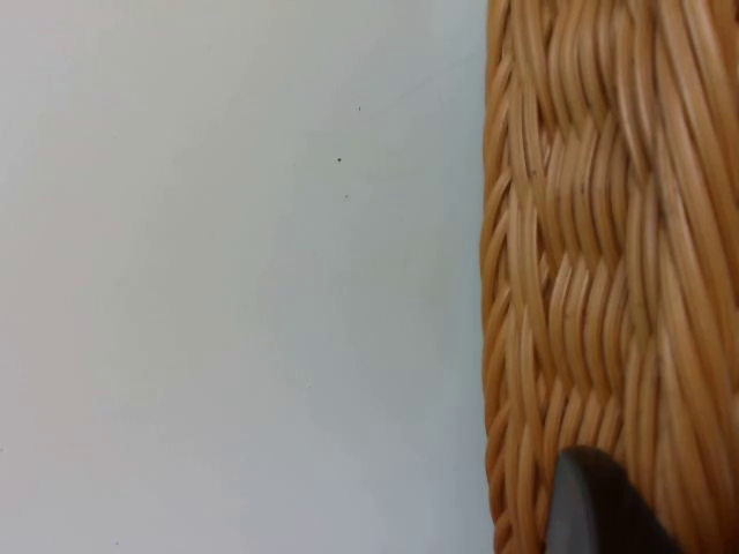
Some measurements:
> What is the distance between the camera and pixel x=246, y=125, in centimeters? Round it.
Estimated at 29 cm.
> How far off is pixel x=224, y=397 from whoever took this picture, in centimeters? Round it.
It's 28 cm away.
> Please tell me the depth of pixel x=319, y=87 as seen from the camera. I need it in centimeters. Round it.
That's 31 cm.
> What distance is there between pixel x=457, y=270 and pixel x=246, y=125, in centimeters? Round it.
They're about 12 cm apart.
